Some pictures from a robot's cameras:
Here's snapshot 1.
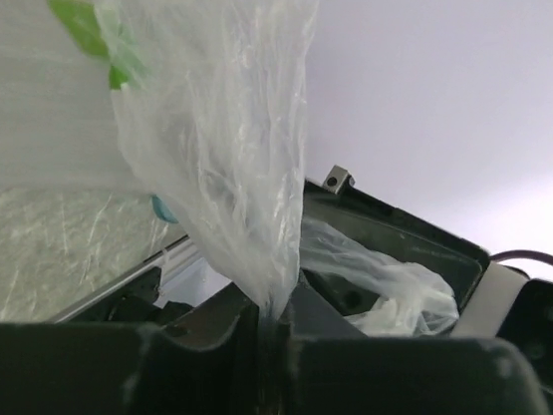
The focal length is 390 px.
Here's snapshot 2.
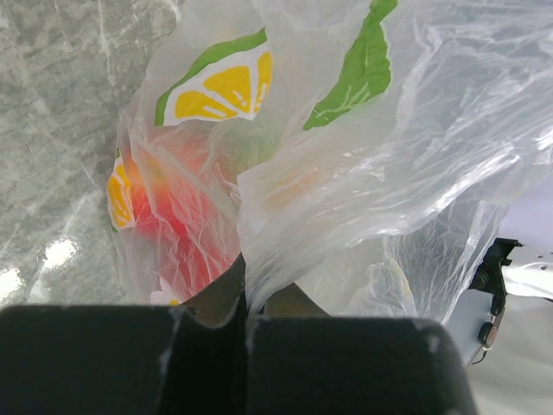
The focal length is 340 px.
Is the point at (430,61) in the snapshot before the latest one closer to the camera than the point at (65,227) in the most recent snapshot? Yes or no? no
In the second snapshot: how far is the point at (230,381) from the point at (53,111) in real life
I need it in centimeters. 26.1
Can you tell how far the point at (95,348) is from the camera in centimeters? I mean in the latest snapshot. 3.1
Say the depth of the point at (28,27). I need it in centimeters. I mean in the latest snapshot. 22.7
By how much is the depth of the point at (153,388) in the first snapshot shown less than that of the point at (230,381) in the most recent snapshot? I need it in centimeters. 2.7
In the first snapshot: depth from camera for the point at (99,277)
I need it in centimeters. 54.2
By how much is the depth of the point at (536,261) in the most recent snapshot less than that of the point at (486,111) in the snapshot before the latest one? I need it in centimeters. 13.9
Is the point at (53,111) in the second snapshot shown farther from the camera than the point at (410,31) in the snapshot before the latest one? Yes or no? no
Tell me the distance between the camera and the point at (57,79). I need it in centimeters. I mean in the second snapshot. 24.2
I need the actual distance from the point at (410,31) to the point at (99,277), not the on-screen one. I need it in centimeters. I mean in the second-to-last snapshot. 58.9
